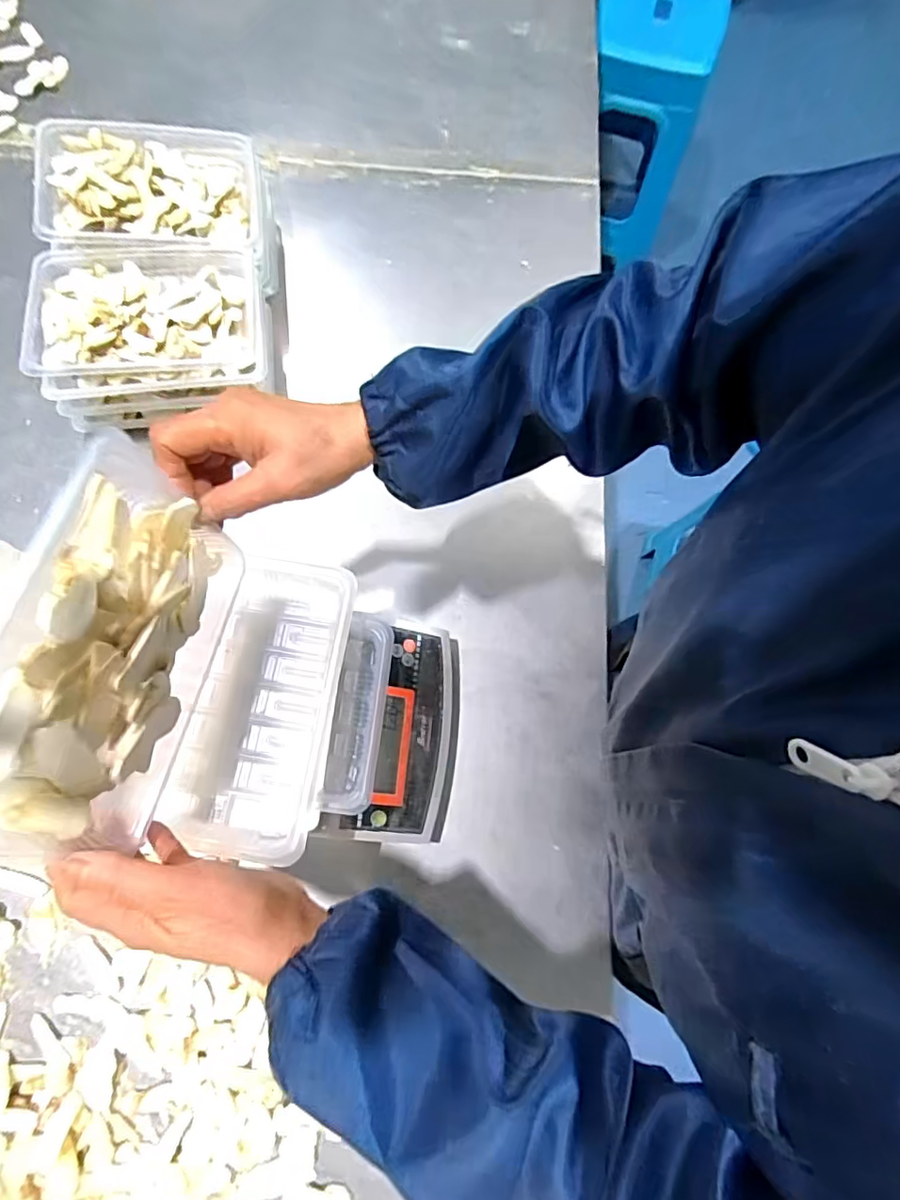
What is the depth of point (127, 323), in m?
0.53
